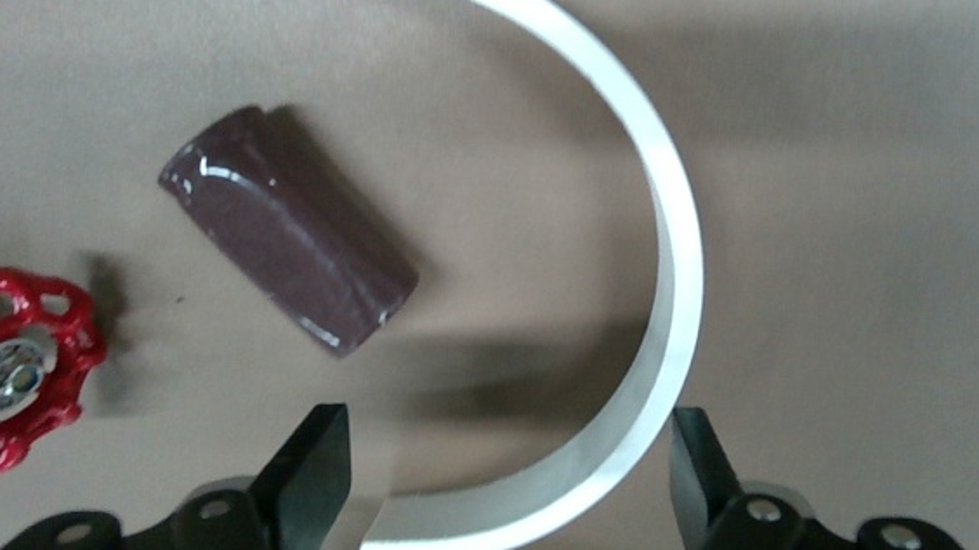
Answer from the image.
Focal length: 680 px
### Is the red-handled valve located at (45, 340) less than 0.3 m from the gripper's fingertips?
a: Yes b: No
a

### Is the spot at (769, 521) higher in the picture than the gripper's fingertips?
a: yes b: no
b

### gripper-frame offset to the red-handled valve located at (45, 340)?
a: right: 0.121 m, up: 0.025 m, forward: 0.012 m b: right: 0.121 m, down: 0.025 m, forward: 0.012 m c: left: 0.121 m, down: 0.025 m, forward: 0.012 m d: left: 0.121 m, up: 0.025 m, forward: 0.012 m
d

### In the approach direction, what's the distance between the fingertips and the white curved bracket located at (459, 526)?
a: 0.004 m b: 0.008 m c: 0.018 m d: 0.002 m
c

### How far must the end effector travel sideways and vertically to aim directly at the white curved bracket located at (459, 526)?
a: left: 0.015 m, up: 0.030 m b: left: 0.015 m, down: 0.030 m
b

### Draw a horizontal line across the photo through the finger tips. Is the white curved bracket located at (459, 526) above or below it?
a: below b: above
a

